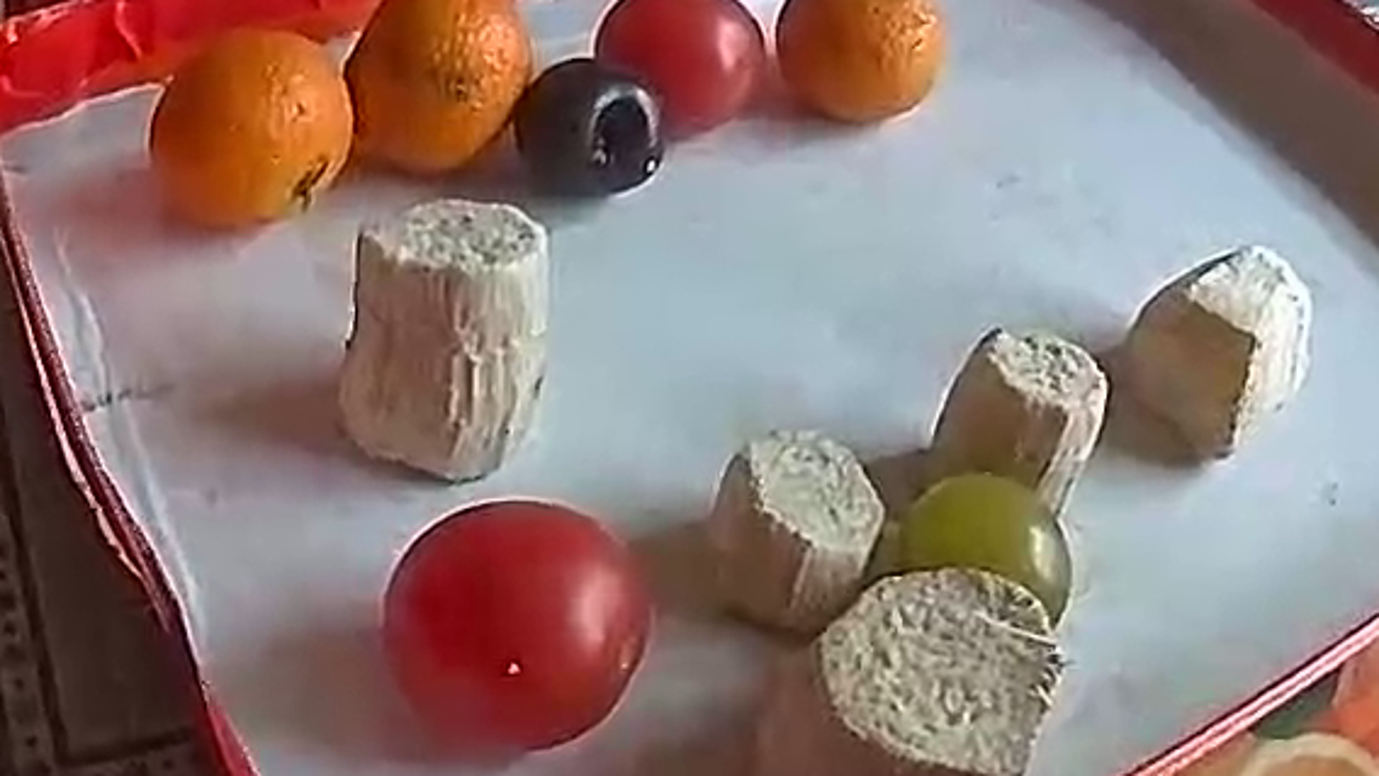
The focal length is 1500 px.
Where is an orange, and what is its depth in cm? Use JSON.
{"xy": [249, 130], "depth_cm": 22.7}
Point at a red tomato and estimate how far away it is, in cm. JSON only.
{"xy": [519, 604], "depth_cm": 17.0}
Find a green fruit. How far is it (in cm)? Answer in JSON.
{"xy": [993, 526], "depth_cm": 18.8}
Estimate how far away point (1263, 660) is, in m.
0.203
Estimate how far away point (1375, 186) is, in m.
0.287
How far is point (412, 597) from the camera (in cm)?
17.4
